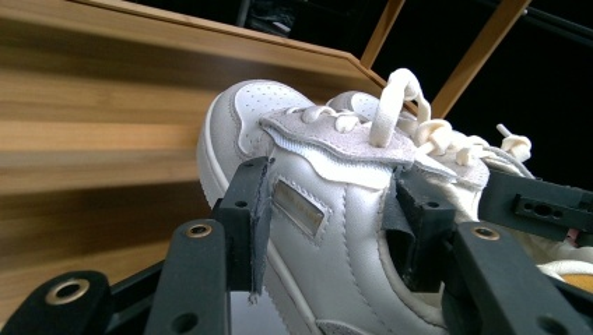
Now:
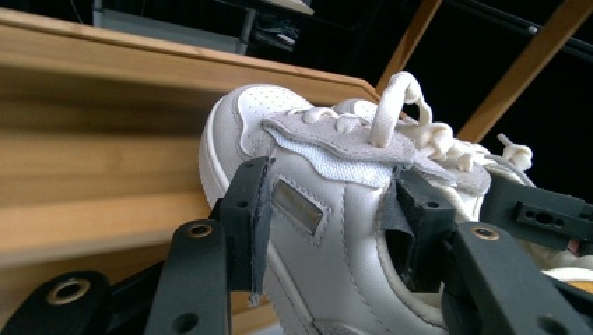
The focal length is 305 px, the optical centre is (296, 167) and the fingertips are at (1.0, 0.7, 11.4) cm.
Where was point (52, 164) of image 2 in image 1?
[48, 95]
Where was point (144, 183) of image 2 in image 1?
[133, 116]
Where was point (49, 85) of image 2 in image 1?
[44, 36]
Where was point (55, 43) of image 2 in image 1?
[47, 3]
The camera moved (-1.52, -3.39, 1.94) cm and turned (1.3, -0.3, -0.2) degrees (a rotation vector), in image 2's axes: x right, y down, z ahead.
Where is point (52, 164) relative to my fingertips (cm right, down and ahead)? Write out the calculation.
Match in image 1: (48, 95)
Lens distortion: small
Corrected for the turn = (48, 95) rotated by (-1.3, 0.3, 0.2) degrees = (52, 102)
Disparity in y = 102 − 164 = -62 px
Pixels from centre = 102 − 167 = -65 px
Depth = (focal length × move down − pixels from centre × move ahead) ÷ disparity = (305 × (-3.39) − (-65) × 1.94) ÷ (-62) = (-1033.95 − (-126.1)) ÷ (-62) = -907.85 ÷ (-62) = 14.6 cm
Right of the camera = (x − centre x) × depth ÷ focal length = (52 − 296) × 14.6 ÷ 305 = -11.7 cm
Down from the camera = (y − centre y) × depth ÷ focal length = (164 − 167) × 14.6 ÷ 305 = -0.1 cm
Offset = (right, down, depth) − fingertips = (-11.7, -0.1, 14.6) − (1.0, 0.7, 11.4) = (-12.7, -0.8, 3.2) cm
Between the fingers? no
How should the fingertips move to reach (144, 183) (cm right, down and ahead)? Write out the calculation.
Match in image 1: (133, 116)
Lens distortion: small
Corrected for the turn = (133, 116) rotated by (-1.3, 0.3, 0.2) degrees = (136, 123)
Disparity in y = 123 − 183 = -60 px
Pixels from centre = 123 − 167 = -44 px
Depth = (focal length × move down − pixels from centre × move ahead) ÷ disparity = (305 × (-3.39) − (-44) × 1.94) ÷ (-60) = (-1033.95 − (-85.36)) ÷ (-60) = -948.59 ÷ (-60) = 15.8 cm
Right of the camera = (x − centre x) × depth ÷ focal length = (144 − 296) × 15.8 ÷ 305 = -7.9 cm
Down from the camera = (y − centre y) × depth ÷ focal length = (183 − 167) × 15.8 ÷ 305 = 0.8 cm
Offset = (right, down, depth) − fingertips = (-7.9, 0.8, 15.8) − (1.0, 0.7, 11.4) = (-8.9, 0.1, 4.4) cm
Between the fingers? no
